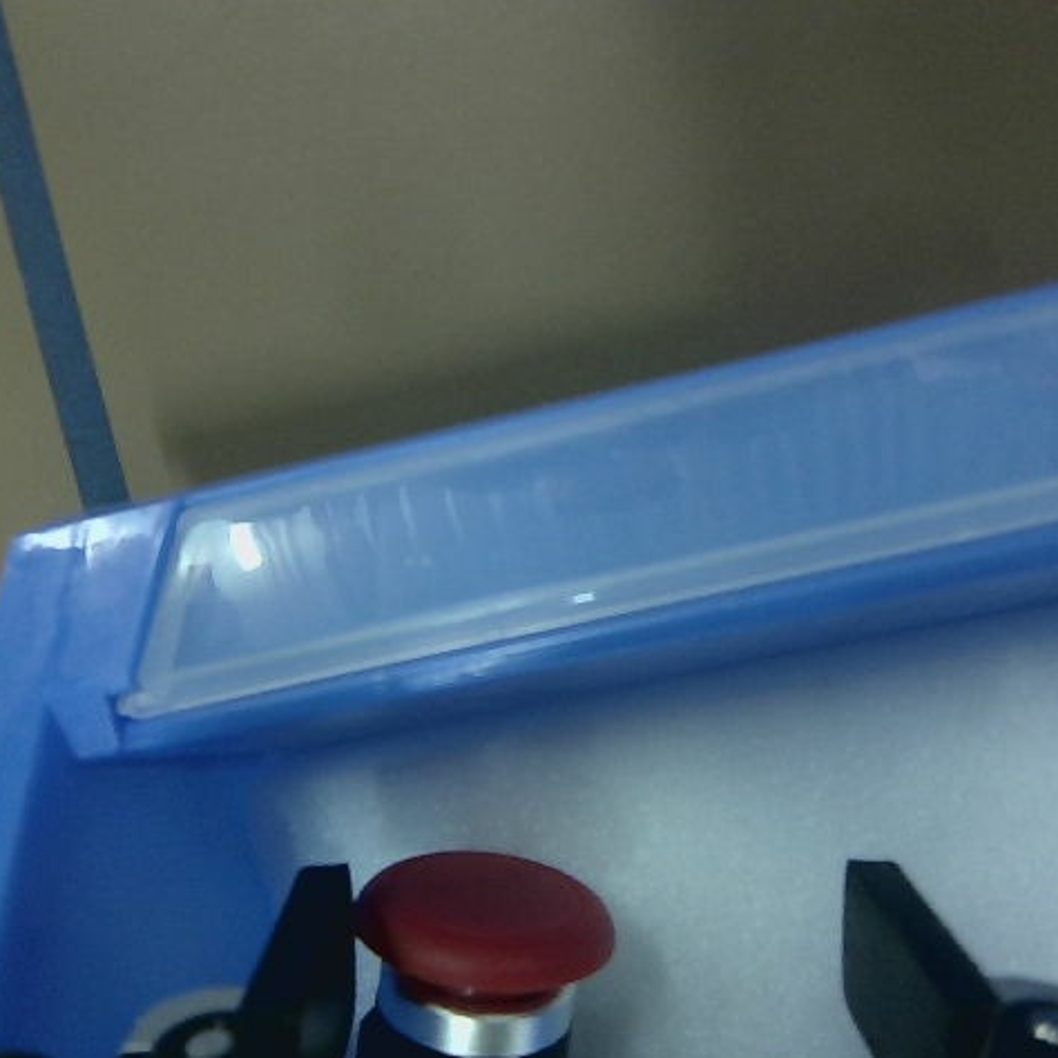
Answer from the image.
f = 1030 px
The length of the red-capped button is about thirty-six millimetres.
